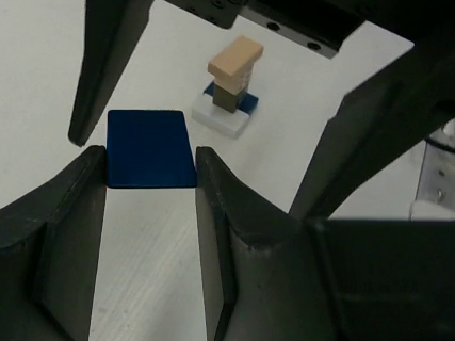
Input: If someone wrongly assumed the tan wooden block @ (240, 55) and the blue block @ (147, 141) were equally far from the camera, would they overestimate or underestimate how big the tan wooden block @ (240, 55) is compared with the blue block @ (147, 141)?
Output: Underestimate
Input: Sweeping the gripper from the image's right edge toward its left edge, which object does it meet first, the blue block @ (147, 141) or the tan wooden block @ (240, 55)?
Output: The tan wooden block
Input: If your gaze crosses the photo side to side and lands on the tan wooden block @ (240, 55) later than the blue block @ (147, 141), which edge is it heading toward, left or right?
Output: Right
